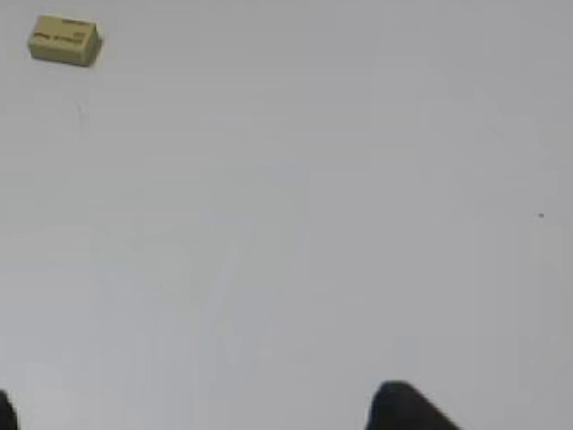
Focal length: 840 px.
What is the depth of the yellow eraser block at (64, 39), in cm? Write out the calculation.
Real span ≈ 3.4 cm
Edge pixels: (32, 35), (98, 45)
Span in the image = √((98 - 32)² + (45 - 35)²) = 67 px
Distance = focal length × real span / span in the image = 840 × 3.4 / 67 = 42.6 cm
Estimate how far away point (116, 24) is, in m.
0.45
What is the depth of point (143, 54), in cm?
43.5
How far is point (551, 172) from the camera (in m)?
0.38
